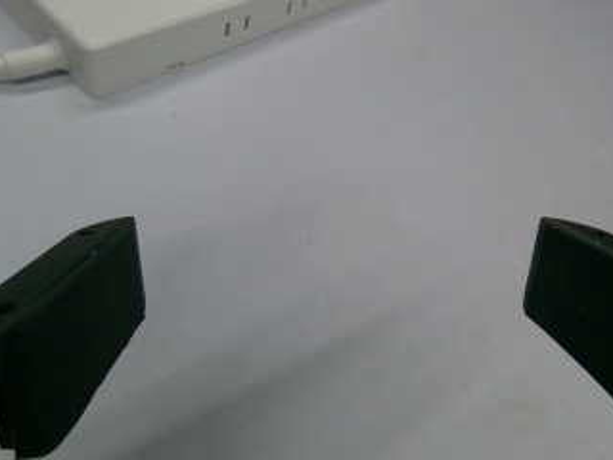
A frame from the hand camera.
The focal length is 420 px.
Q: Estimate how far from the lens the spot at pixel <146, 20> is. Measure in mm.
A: 170 mm.
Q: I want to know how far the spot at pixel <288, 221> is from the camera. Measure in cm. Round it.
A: 17 cm.
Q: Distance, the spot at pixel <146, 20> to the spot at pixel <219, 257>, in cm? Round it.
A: 10 cm.
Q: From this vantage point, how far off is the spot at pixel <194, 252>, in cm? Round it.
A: 15 cm.
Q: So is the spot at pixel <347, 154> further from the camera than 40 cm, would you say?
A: No.
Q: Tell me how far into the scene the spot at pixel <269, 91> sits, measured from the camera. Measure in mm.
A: 200 mm.
